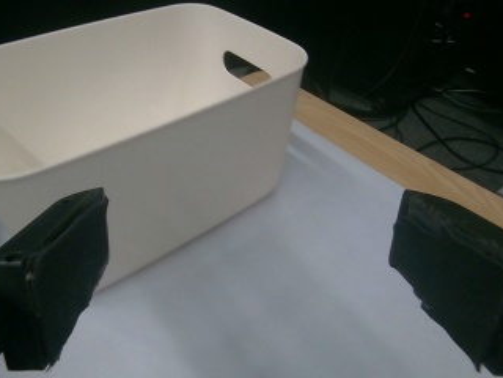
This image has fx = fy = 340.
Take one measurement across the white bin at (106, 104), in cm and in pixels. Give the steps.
Actual span ≈ 22.9 cm
Edge pixels: (105, 21), (162, 253)
Span in the image = √((162 − 105)² + (253 − 21)²) = 239 px
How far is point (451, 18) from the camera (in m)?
1.599
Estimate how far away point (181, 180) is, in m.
0.249
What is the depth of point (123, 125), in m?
0.400
